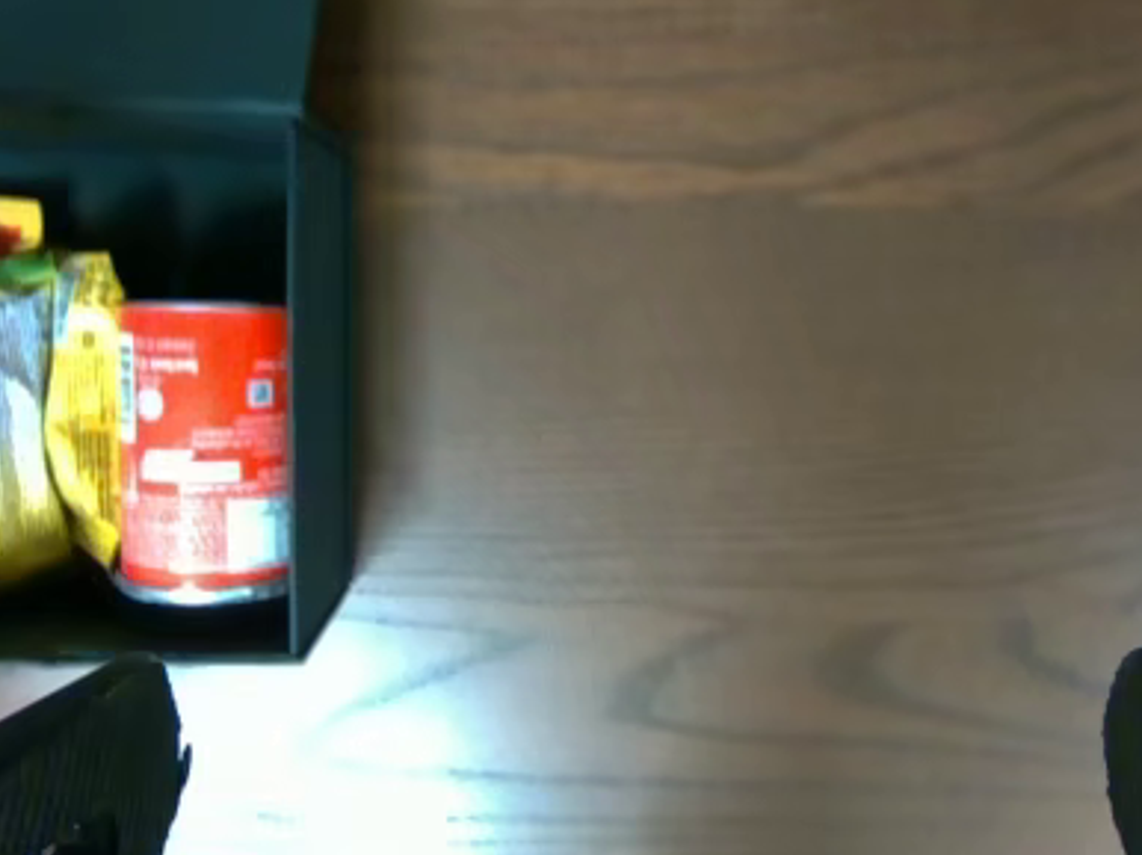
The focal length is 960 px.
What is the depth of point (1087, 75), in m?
0.41
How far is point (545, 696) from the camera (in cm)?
40.9
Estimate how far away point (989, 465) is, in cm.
41.7
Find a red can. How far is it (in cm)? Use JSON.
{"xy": [205, 350], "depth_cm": 32.0}
